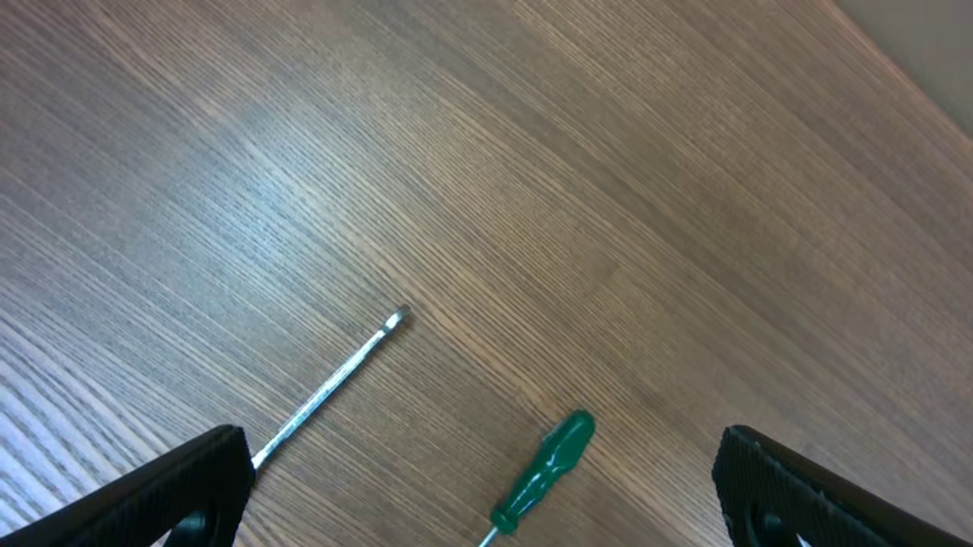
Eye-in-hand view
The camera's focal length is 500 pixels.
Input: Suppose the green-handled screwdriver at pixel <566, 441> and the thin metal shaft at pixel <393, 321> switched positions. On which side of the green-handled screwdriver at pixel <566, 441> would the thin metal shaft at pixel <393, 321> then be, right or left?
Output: Right.
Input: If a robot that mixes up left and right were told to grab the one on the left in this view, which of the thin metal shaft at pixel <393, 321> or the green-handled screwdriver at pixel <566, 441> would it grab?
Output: The green-handled screwdriver.
